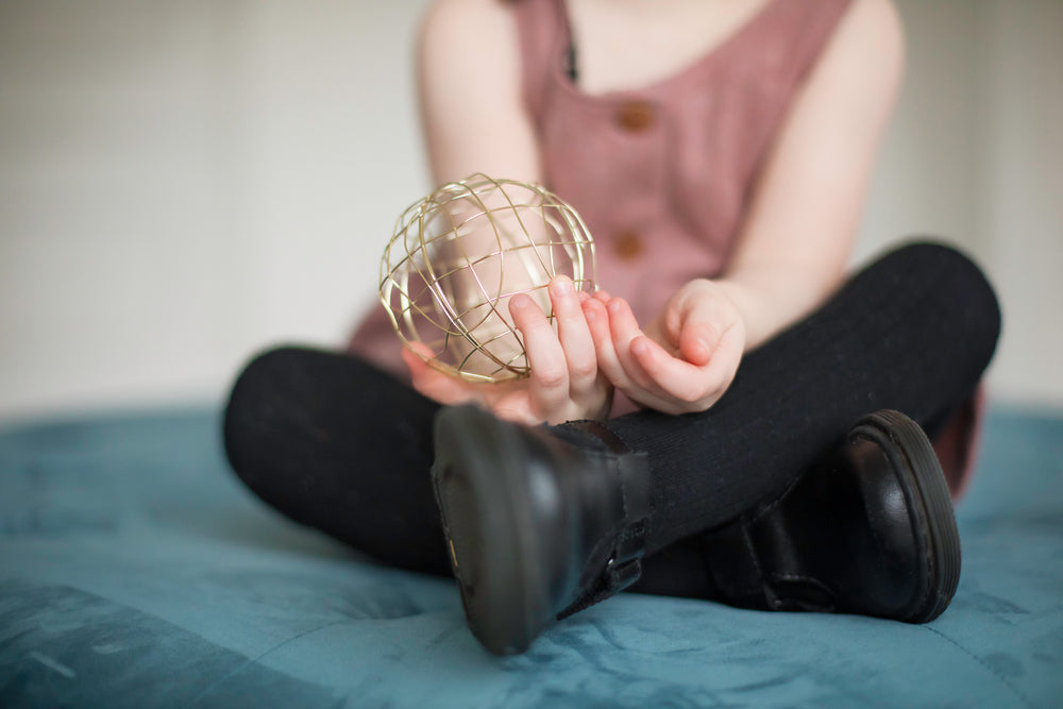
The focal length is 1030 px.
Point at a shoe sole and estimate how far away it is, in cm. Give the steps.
Location: (489, 527)
Edges: (463, 406), (515, 653)
Size in pixels = sqrt((515 - 463)^2 + (653 - 406)^2) = 252 px
Actual size: about 8.8 cm
Distance = focal length * actual size / size in pixels = 1030 * 8.8 / 252 = 36.0 cm
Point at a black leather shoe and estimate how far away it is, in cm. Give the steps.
Location: (848, 534)
Edges: (712, 585), (948, 495)
Size in pixels = sqrt((948 - 712)^2 + (585 - 495)^2) = 253 px
Actual size: about 10.8 cm
Distance = focal length * actual size / size in pixels = 1030 * 10.8 / 253 = 44.0 cm
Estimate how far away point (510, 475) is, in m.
0.36
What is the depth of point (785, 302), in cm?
55.0
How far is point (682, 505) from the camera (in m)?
0.46
